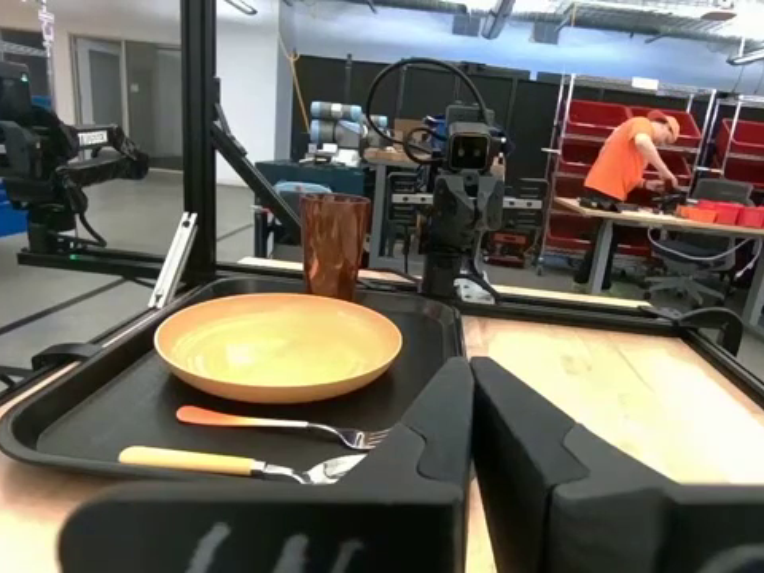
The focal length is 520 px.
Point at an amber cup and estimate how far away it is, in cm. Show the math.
Position in the image: (335, 214)
Opposite edges: (335, 194), (335, 296)
Apparent size = 296 - 194 = 102 px
True size: about 12.8 cm
Distance from the camera = focal length * true size / apparent size = 520 * 12.8 / 102 = 65.3 cm
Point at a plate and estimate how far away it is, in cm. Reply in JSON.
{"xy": [266, 349], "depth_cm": 56.6}
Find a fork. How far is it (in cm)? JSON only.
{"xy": [358, 440], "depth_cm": 42.4}
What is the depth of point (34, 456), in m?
0.335
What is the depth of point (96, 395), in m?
0.450
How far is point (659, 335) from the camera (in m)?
0.754
